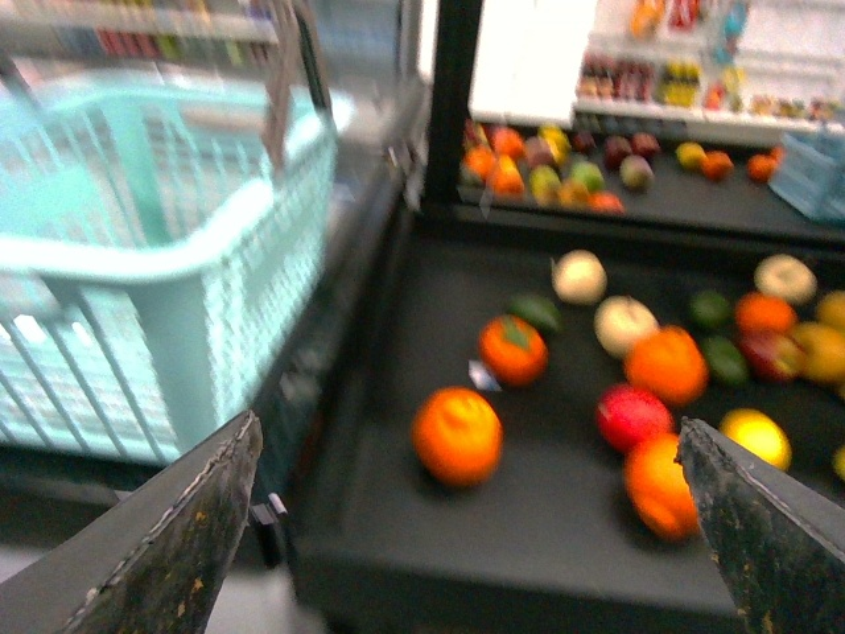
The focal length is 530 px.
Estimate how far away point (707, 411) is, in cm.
69.9
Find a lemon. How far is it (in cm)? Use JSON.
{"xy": [749, 428], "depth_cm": 60.3}
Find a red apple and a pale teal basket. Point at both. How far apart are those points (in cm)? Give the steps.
Red apple: pixel (631, 415), depth: about 60.0 cm
Pale teal basket: pixel (163, 260), depth: about 23.8 cm
Difference across the image: about 38.3 cm
Depth difference = 60.0 - 23.8 = 36.2 cm
Straight-line distance = sqrt(difference across the image^2 + depth difference^2) = sqrt(38.3^2 + 36.2^2) = 52.7 cm
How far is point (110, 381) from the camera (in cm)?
30.0
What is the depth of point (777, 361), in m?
0.743
